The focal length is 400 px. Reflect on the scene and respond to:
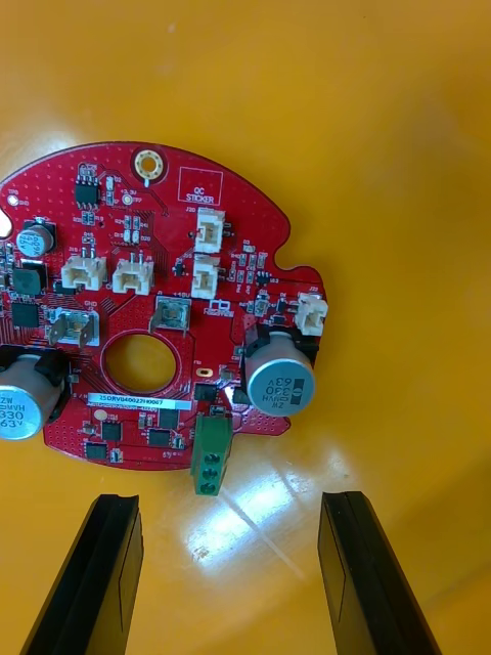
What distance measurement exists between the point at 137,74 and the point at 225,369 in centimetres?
7.6

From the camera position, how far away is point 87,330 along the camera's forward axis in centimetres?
9.9

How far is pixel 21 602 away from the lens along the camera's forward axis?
0.135m

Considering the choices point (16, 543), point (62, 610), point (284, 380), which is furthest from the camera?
point (16, 543)

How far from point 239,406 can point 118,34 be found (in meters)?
0.097

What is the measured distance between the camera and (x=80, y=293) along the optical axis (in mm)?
96

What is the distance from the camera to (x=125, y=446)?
4.59 inches

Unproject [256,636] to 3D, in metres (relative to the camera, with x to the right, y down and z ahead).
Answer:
(0.007, 0.115, 0.143)

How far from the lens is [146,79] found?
9.5 centimetres

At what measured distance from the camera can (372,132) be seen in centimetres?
10.0

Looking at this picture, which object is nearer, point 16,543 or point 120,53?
point 120,53

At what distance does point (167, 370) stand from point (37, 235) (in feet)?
0.156

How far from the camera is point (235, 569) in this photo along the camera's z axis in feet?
0.442

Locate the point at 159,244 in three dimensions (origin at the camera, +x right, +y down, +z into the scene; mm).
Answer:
(-18, -17, 92)

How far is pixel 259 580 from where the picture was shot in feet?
0.448

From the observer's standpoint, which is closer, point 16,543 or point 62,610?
point 62,610

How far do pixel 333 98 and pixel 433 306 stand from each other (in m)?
0.062

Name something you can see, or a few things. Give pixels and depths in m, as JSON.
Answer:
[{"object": "round red circuit board", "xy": [142, 306], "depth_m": 0.098}]
